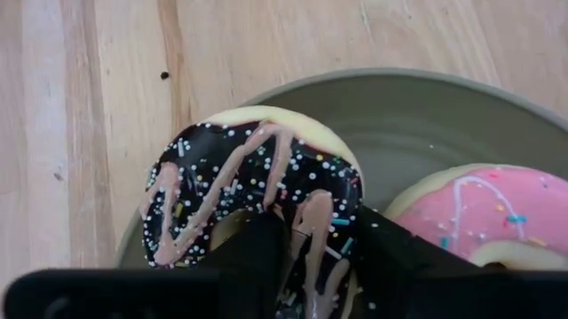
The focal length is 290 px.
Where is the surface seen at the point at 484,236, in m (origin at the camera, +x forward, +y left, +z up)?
(0.070, -0.049, -0.019)

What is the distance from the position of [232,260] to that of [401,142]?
0.082 metres

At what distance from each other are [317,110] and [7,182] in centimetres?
16.9

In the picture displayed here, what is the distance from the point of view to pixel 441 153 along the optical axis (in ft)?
0.360

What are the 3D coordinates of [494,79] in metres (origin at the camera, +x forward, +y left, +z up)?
(0.114, -0.084, 0.033)

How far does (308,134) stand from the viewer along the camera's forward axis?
0.270ft

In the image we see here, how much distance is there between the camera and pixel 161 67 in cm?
14.9

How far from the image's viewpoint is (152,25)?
0.509ft

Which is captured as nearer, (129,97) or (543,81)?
(543,81)

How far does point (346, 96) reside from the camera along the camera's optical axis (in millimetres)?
117

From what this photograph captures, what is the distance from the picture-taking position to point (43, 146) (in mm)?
152

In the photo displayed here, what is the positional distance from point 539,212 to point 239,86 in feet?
0.394

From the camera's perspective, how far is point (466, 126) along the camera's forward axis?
108mm

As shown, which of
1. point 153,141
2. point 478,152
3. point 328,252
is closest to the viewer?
point 328,252

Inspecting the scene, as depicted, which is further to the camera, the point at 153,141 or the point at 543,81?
the point at 153,141

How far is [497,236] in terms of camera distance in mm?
70

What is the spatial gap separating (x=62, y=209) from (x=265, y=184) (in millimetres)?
124
